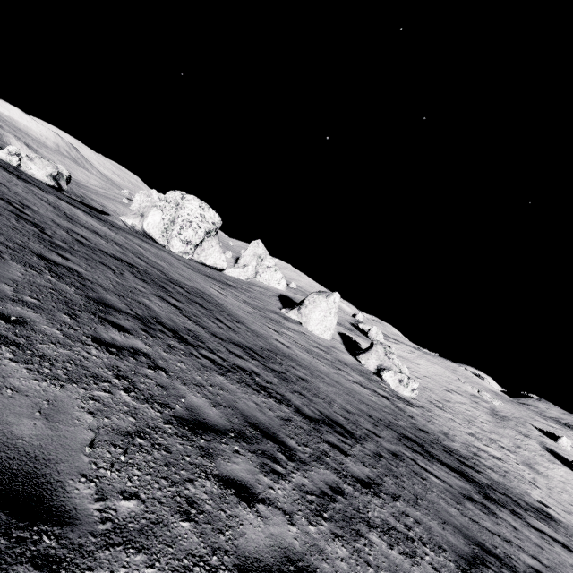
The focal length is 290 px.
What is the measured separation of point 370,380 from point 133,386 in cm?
2010

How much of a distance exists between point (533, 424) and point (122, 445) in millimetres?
49949

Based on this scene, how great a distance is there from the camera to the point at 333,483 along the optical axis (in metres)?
5.25

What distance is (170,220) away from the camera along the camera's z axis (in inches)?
1348

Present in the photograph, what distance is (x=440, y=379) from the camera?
38.0 meters

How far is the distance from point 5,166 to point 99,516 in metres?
29.8

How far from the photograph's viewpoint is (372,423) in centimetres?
1173

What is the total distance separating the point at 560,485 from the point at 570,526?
1130 cm

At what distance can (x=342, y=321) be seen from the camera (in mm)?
44875

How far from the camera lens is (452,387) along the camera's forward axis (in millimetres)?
36938

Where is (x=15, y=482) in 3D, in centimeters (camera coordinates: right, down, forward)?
(-208, 150, 220)

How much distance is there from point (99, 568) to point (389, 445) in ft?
33.3

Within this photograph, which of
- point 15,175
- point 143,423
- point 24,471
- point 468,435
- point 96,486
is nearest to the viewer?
point 24,471

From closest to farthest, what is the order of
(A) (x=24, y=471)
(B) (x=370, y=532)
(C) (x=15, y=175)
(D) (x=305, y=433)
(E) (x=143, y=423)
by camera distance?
(A) (x=24, y=471)
(E) (x=143, y=423)
(B) (x=370, y=532)
(D) (x=305, y=433)
(C) (x=15, y=175)

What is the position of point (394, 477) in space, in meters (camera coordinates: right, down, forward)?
(2.82, 4.99, 7.48)

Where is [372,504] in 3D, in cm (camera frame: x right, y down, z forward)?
(162, 412, 541)

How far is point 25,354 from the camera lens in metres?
3.54

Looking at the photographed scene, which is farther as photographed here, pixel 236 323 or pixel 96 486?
pixel 236 323

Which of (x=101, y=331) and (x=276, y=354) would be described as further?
(x=276, y=354)

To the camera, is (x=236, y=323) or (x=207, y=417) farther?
(x=236, y=323)

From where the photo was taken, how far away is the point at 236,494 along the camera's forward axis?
3506mm

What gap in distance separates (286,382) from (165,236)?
30423 mm

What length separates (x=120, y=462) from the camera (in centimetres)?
293
